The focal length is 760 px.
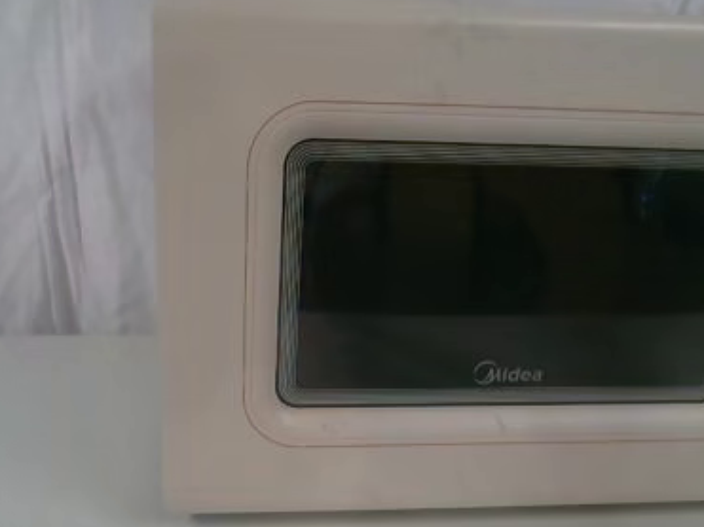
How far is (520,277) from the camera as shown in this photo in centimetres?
35.8

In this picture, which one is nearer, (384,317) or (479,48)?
(479,48)

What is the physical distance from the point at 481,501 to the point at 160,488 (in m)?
0.177

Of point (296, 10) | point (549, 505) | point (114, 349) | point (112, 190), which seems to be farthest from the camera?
point (112, 190)

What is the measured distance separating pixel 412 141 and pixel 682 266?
149 mm

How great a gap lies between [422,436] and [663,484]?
139 mm

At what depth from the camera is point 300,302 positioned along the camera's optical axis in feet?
1.118

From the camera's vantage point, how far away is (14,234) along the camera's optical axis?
25.64 inches

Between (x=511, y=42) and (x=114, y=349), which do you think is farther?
(x=114, y=349)

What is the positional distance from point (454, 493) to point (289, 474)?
8.7cm

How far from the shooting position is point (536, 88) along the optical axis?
0.325m

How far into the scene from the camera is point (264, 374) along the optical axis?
344 millimetres

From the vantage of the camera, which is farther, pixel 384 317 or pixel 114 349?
pixel 114 349

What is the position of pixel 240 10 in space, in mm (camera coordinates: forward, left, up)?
(295, 43, 97)

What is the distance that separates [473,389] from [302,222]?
0.122m

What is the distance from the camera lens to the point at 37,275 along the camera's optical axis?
66.5 centimetres

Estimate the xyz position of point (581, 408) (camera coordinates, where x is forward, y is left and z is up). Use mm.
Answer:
(385, -115, -73)

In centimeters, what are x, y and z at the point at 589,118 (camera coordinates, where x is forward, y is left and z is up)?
(33.4, -9.9, 6.0)

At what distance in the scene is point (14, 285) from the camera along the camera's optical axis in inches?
26.12

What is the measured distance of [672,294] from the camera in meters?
0.377

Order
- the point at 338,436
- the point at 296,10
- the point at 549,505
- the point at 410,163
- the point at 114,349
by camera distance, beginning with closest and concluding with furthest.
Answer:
1. the point at 296,10
2. the point at 410,163
3. the point at 338,436
4. the point at 549,505
5. the point at 114,349

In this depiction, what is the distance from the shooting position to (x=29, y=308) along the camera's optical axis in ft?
2.202

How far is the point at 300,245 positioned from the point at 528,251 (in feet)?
0.345
